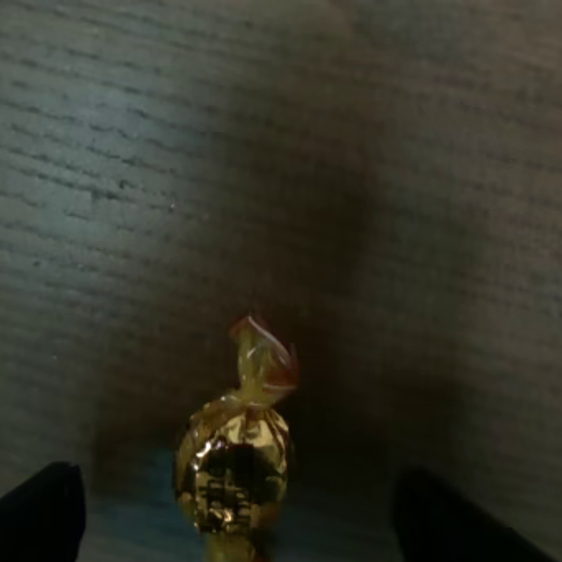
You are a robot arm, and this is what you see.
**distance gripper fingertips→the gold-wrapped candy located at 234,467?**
0.6 inches

